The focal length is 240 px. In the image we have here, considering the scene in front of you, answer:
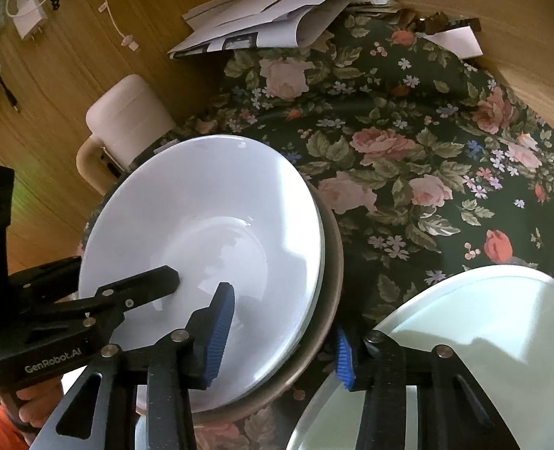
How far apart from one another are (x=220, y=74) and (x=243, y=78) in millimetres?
100

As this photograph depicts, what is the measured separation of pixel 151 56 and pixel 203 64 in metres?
0.08

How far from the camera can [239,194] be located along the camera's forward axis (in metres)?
0.14

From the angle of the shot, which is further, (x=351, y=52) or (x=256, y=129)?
(x=256, y=129)

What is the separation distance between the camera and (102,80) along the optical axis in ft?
0.64

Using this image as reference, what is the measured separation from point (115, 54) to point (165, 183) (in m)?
0.23

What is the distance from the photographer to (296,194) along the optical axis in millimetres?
104

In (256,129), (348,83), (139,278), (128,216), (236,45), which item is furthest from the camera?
(256,129)

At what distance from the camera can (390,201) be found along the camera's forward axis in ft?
0.53

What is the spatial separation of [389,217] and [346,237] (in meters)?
0.04

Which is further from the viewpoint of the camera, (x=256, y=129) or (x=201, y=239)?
(x=256, y=129)

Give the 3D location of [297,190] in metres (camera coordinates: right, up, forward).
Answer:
(0.009, 0.015, 0.103)

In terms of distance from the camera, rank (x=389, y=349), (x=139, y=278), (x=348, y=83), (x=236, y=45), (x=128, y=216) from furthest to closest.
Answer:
1. (x=348, y=83)
2. (x=236, y=45)
3. (x=128, y=216)
4. (x=139, y=278)
5. (x=389, y=349)

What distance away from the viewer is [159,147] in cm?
22.2

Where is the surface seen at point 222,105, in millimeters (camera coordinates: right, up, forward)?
(-70, 156, 283)

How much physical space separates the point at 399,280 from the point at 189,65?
351 mm

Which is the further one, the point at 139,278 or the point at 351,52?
the point at 351,52

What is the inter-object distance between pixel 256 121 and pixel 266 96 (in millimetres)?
39

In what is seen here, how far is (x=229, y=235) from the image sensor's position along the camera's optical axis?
5.84 inches

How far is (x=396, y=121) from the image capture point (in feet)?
0.68

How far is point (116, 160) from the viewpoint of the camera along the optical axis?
22.8 centimetres

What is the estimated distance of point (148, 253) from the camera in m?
0.15

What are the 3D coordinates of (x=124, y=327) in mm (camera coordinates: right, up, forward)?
(-91, -61, 114)
